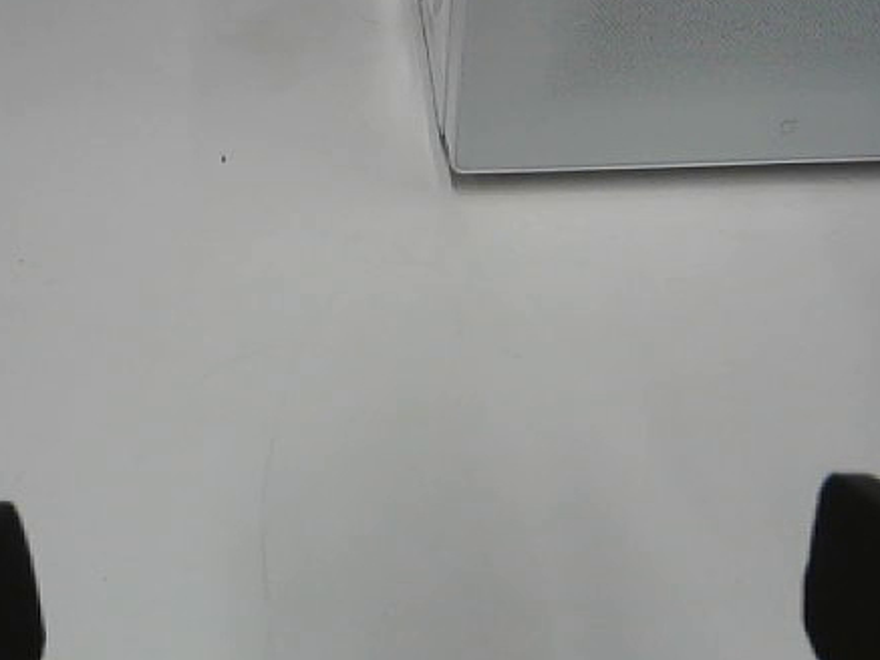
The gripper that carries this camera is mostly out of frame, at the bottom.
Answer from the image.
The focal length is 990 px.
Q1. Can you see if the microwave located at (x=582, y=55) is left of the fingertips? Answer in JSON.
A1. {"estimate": false}

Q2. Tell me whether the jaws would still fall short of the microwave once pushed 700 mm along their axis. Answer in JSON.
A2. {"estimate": false}

